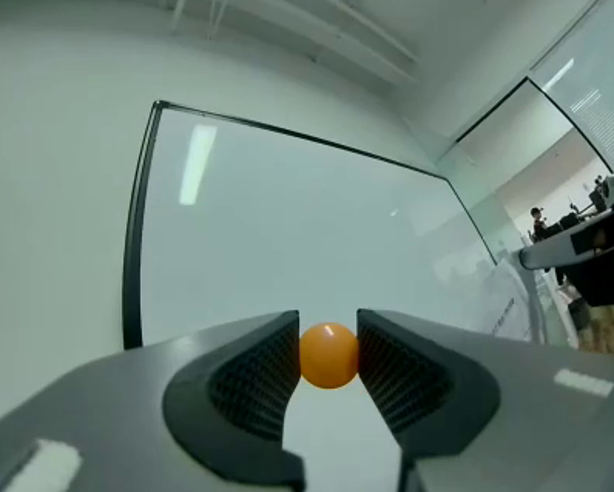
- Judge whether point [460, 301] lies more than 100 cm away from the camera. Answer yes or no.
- No.
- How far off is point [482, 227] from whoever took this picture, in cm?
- About 94.7 cm.
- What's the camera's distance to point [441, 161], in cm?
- About 124.0 cm.
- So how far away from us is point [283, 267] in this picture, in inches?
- About 14.1 in.
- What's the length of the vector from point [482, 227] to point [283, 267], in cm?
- About 106.3 cm.
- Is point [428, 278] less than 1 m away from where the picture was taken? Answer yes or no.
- Yes.
